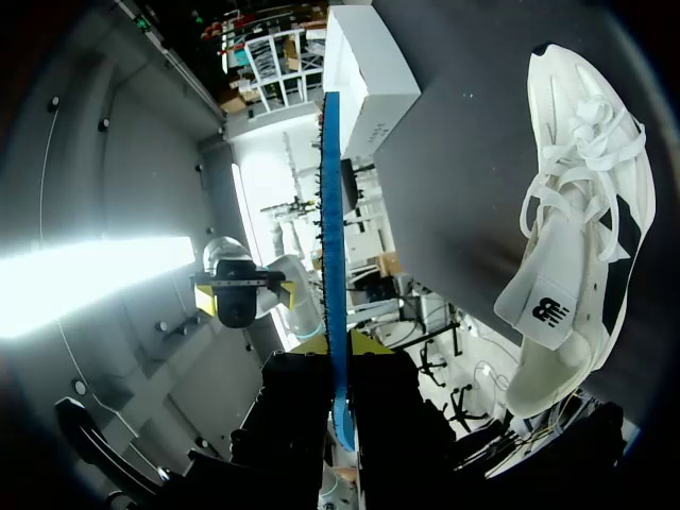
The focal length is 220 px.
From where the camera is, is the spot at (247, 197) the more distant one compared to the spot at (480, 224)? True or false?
true
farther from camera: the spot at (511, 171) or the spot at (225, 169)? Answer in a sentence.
Comparing how far the spot at (511, 171) and the spot at (225, 169) are from the camera, the farther is the spot at (225, 169).
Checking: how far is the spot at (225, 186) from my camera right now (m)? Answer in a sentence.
The spot at (225, 186) is at a depth of 4.31 m.
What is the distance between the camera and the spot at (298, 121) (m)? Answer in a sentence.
The depth of the spot at (298, 121) is 4.30 m.
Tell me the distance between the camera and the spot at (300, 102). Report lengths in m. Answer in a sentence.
Relative to the camera, the spot at (300, 102) sits at a depth of 4.13 m.
